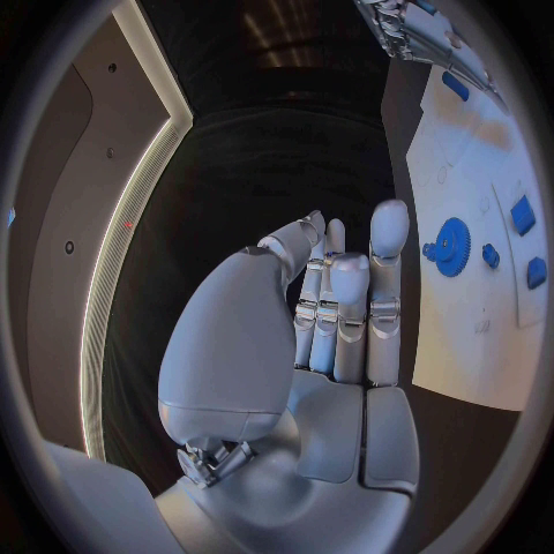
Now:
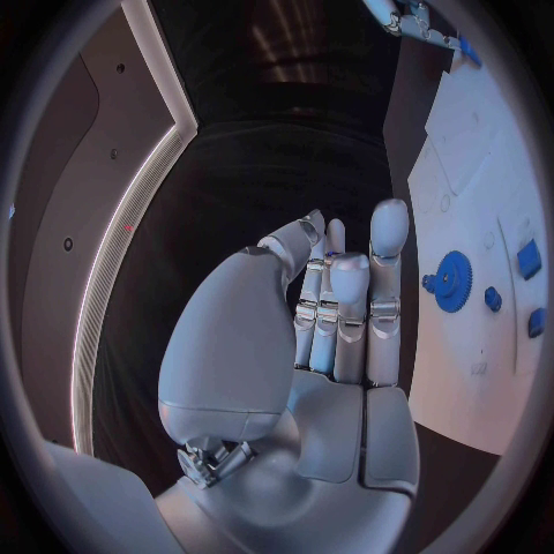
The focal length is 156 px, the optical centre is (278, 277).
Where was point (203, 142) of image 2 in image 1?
[199, 133]
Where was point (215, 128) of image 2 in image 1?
[210, 118]
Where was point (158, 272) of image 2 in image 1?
[161, 266]
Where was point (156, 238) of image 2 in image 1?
[157, 232]
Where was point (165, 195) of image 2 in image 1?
[164, 189]
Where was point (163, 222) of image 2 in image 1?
[163, 216]
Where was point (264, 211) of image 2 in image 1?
[264, 197]
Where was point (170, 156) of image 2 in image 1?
[166, 150]
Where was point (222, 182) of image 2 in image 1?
[220, 171]
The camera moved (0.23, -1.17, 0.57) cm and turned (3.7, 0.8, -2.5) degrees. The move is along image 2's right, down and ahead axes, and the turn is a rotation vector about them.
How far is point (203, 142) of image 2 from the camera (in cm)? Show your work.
Match in image 1: (199, 133)
Lens distortion: too large to triangulate
Depth ≈ 111.7 cm
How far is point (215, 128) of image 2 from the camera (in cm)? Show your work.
Match in image 1: (210, 118)
Lens distortion: too large to triangulate
Depth ≈ 113.0 cm
